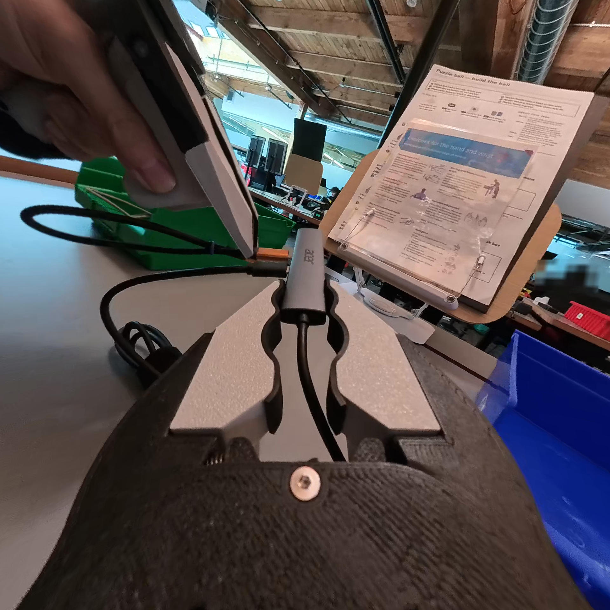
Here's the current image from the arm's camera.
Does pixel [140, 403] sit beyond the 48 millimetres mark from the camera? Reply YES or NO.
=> YES.
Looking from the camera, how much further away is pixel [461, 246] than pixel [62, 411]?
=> About 260 millimetres.
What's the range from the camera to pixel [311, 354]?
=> About 310 millimetres.
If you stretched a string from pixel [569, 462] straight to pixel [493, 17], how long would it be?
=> About 3854 millimetres.
